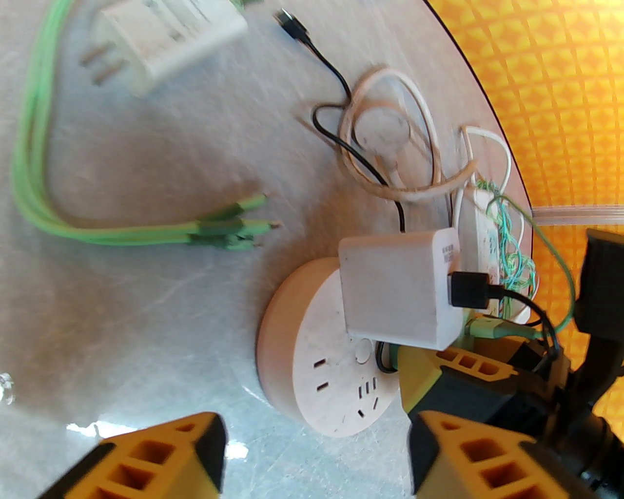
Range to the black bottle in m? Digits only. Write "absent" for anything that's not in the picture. absent
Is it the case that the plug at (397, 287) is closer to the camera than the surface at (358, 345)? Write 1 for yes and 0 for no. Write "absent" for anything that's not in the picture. 1
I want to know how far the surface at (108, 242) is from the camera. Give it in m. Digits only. 0.106
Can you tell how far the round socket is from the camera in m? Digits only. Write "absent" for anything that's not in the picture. 0.144
